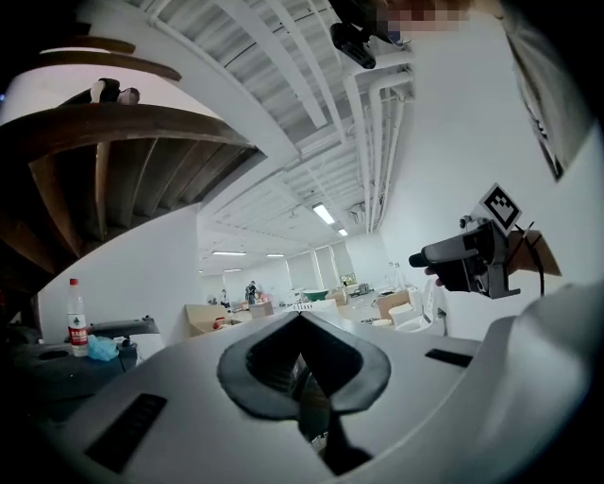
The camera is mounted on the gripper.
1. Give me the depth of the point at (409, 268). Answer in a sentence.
Along the camera's viewing axis, the point at (409, 268) is 2.68 meters out.
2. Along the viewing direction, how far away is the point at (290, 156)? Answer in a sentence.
The distance between the lens and the point at (290, 156) is 1.30 meters.
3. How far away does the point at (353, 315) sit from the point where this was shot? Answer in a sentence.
The distance between the lens and the point at (353, 315) is 3.60 meters.
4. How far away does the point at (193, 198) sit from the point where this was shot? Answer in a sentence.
The range from the camera to the point at (193, 198) is 1.51 meters.
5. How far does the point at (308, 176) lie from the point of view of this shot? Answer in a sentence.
Seen from the camera, the point at (308, 176) lies at a depth of 2.07 meters.
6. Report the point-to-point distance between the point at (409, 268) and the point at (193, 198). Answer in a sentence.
The distance from the point at (409, 268) to the point at (193, 198) is 4.08 meters.
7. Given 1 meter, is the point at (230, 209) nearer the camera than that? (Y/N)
N
